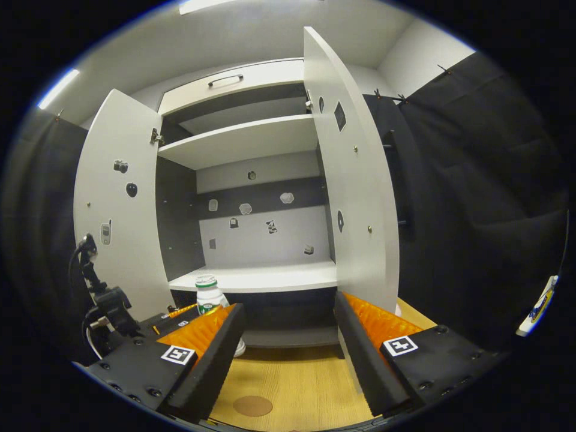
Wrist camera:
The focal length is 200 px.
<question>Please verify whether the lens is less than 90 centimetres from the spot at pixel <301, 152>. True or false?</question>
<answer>True.</answer>
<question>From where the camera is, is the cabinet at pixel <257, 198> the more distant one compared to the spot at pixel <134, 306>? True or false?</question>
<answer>True.</answer>
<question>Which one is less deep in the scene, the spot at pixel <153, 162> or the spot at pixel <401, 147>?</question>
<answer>The spot at pixel <153, 162>.</answer>
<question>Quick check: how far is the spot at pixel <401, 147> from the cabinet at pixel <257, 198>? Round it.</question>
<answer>82 centimetres.</answer>
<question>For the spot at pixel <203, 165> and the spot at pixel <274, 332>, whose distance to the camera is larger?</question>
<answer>The spot at pixel <203, 165>.</answer>
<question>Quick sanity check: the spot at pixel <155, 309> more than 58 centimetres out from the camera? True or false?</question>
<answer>False.</answer>
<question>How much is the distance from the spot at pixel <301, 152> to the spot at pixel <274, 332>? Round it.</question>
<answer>65 centimetres.</answer>
